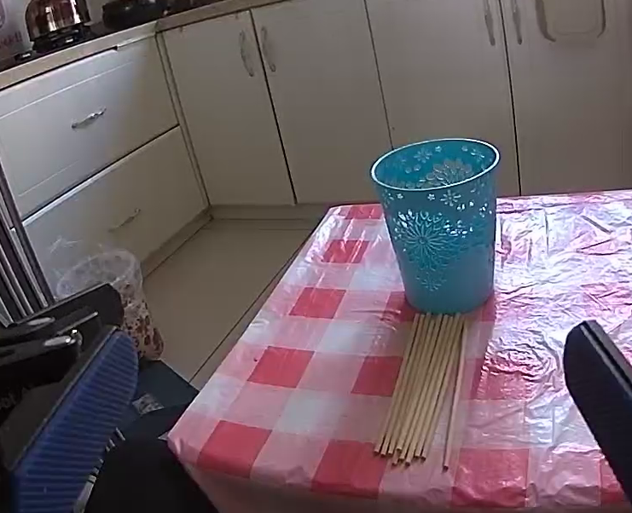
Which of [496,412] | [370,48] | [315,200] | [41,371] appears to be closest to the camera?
[41,371]

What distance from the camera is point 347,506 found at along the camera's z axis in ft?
1.271

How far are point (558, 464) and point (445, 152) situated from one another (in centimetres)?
35.9

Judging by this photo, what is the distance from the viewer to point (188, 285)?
5.289 ft

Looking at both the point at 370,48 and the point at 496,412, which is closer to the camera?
the point at 496,412

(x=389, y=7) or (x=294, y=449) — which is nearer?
(x=294, y=449)

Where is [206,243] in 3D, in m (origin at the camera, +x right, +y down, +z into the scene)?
(-0.388, -0.042, 1.844)

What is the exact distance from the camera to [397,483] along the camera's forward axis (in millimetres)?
377

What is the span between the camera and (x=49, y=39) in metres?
1.502

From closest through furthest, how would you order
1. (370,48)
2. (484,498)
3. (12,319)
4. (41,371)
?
(41,371)
(484,498)
(12,319)
(370,48)

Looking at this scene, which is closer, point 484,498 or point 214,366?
point 484,498

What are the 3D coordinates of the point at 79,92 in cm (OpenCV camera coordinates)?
(-69.9, -45.6, 136.8)

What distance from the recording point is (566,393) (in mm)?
407

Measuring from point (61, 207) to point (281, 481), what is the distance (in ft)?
3.928

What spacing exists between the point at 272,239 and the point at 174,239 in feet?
1.171

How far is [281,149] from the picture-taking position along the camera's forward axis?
5.555ft

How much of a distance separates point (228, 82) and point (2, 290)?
3.751 feet

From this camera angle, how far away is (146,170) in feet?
5.419

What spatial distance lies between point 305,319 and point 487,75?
1007 mm

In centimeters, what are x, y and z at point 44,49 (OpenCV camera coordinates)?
(-93.8, -66.5, 151.1)

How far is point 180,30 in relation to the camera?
62.71 inches

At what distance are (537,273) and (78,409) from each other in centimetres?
56.5

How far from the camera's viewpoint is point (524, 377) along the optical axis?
441 mm
